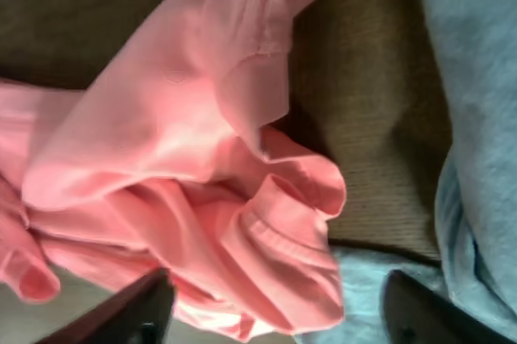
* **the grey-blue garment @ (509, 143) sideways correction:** 5.8 cm right
